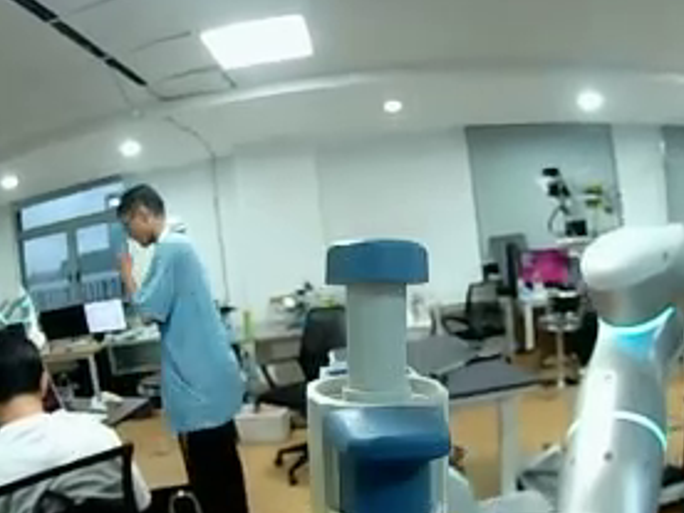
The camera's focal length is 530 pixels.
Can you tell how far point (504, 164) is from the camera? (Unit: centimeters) ~537.1 cm
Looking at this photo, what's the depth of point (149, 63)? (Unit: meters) ~3.033 m
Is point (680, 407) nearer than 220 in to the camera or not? yes
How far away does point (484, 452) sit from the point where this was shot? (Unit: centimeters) ~300.0 cm
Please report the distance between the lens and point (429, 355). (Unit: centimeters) ~240.5 cm
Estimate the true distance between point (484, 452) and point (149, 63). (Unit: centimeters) ~322.1 cm
